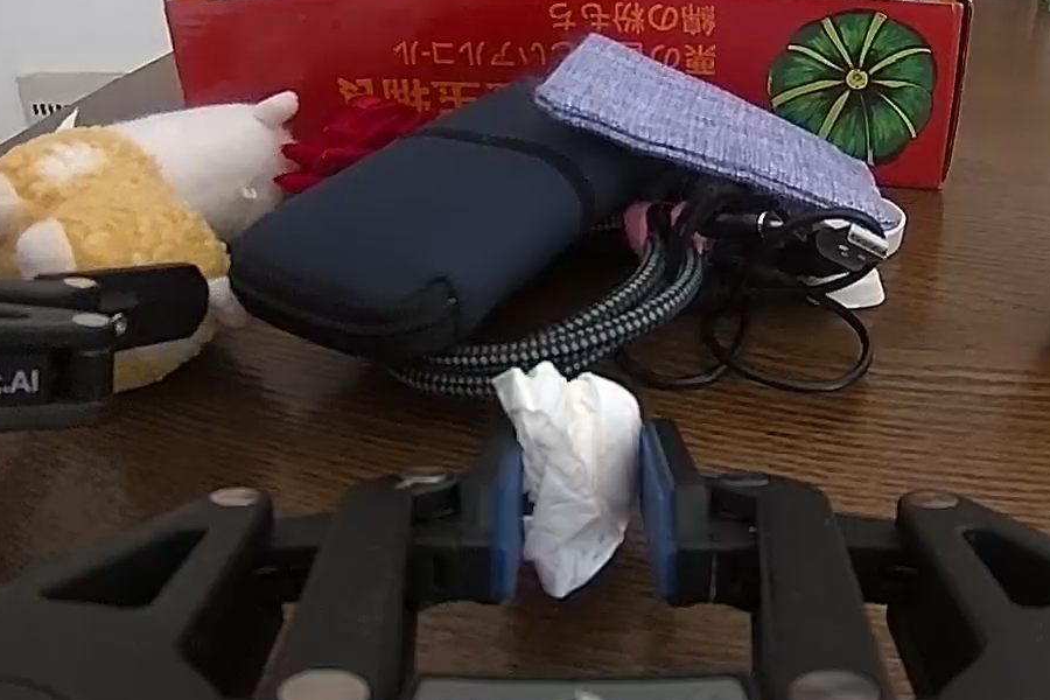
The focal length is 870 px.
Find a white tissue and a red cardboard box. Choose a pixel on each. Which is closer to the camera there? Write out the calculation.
White tissue: at (578, 431), depth ~ 13.5 cm
Red cardboard box: at (837, 20), depth ~ 28.4 cm
Comparison: 13.5 < 28.4
Closer to the camera: white tissue
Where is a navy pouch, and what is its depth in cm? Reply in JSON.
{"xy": [383, 263], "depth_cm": 19.0}
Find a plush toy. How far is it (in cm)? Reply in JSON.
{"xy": [162, 188], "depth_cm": 22.6}
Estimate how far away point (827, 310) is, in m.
0.241
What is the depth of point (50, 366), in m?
0.139
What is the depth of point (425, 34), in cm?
32.4
